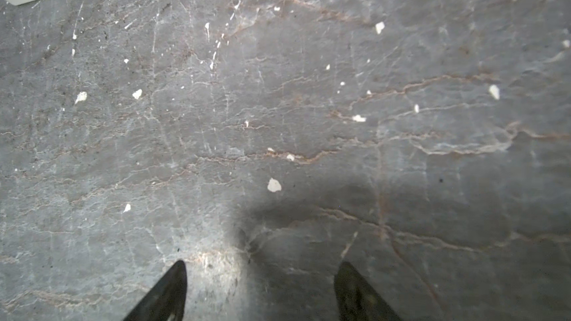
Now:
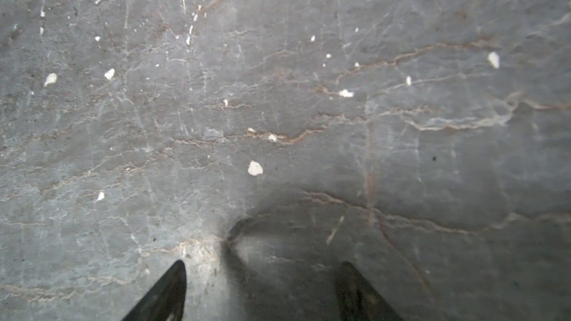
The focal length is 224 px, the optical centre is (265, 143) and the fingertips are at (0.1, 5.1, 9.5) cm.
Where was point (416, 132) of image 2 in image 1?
[424, 155]
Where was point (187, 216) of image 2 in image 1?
[210, 228]
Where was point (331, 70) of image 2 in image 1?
[345, 96]
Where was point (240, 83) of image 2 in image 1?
[260, 106]
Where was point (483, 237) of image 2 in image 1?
[487, 254]
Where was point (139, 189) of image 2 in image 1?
[164, 202]
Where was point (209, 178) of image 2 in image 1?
[230, 194]
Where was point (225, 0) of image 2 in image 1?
[246, 30]
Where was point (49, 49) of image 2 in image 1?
[80, 69]
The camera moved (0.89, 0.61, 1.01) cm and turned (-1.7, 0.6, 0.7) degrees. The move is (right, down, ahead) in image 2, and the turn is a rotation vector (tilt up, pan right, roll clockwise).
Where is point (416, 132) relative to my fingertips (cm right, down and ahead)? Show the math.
Same point in image 1: (424, 155)
Lens distortion: small
Without the rotation = (424, 155) rotated by (1.7, -0.6, -0.7) degrees = (420, 146)
Shift in y = 146 - 132 = 14 px
Pixels from centre = 146 - 143 = 3 px
Depth = (focal length * move down - pixels from centre * move ahead) / shift = (224 * 0.61 - 3 * 1.01) / 14 = (136.64 - 3.03) / 14 = 133.61 / 14 = 9.5 cm
Right of the camera = (x - centre x) * depth / focal length = (416 - 265) * 9.5 / 224 = 6.4 cm
Down from the camera = (y - centre y) * depth / focal length = (132 - 143) * 9.5 / 224 = -0.5 cm
From the fingertips = (right, down, depth) - fingertips = (6.4, -0.5, 9.5) - (0.1, 5.1, 9.5) = (6.3, -5.6, 0.0) cm
Between the fingers? no
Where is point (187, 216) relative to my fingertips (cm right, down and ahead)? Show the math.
Same point in image 1: (210, 228)
Lens distortion: small
Without the rotation = (210, 228) rotated by (1.7, -0.6, -0.7) degrees = (209, 221)
Shift in x = 209 - 187 = 22 px
Pixels from centre = 209 - 265 = -56 px
Depth = (focal length * move right - pixels from centre * move ahead) / shift = (224 * 0.89 - (-56) * 1.01) / 22 = (199.36 - (-56.56)) / 22 = 255.92 / 22 = 11.6 cm
Right of the camera ≈ -4.0 cm
Down from the camera ≈ 3.5 cm
From the fingertips = (right, down, depth) - fingertips = (-4.0, 3.5, 11.6) - (0.1, 5.1, 9.5) = (-4.1, -1.6, 2.1) cm
Between the fingers? no
